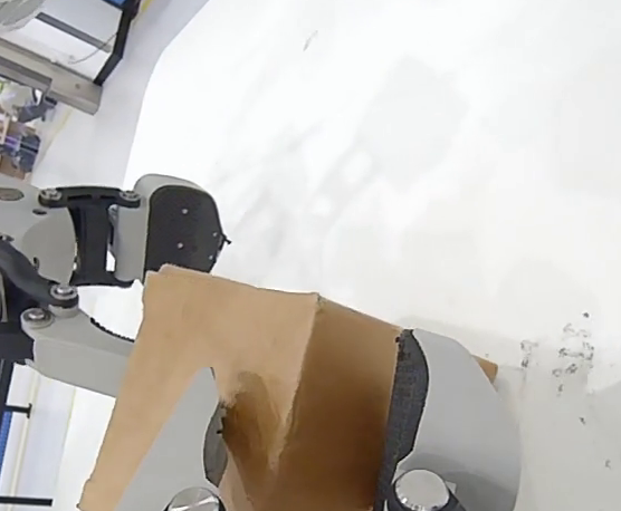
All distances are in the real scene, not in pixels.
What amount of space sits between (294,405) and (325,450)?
1.4 cm

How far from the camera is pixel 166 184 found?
0.845ft

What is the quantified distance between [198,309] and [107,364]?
55 mm

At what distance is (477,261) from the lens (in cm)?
19.7

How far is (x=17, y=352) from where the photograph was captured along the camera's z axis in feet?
0.611

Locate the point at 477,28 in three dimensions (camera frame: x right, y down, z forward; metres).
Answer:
(0.066, -0.092, 0.241)

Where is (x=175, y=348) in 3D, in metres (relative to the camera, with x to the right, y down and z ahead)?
(-0.041, 0.027, 0.151)

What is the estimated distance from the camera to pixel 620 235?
155mm

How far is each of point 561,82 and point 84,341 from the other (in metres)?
0.186

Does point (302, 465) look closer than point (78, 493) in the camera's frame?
Yes

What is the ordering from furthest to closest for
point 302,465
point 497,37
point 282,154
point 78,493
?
point 78,493 > point 282,154 > point 497,37 > point 302,465

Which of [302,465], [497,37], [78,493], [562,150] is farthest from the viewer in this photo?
[78,493]

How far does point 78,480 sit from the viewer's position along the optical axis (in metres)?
0.518

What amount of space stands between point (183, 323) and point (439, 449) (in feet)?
0.288

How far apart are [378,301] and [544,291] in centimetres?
8.4

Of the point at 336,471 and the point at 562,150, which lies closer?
the point at 336,471

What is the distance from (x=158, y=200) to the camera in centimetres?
25.6

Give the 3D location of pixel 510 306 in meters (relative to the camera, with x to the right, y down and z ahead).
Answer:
(0.064, 0.018, 0.178)

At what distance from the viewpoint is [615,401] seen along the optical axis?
0.451ft

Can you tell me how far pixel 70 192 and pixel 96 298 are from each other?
406 millimetres

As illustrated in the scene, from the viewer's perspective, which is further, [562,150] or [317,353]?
[562,150]

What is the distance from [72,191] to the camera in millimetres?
242

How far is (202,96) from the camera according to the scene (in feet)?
1.743
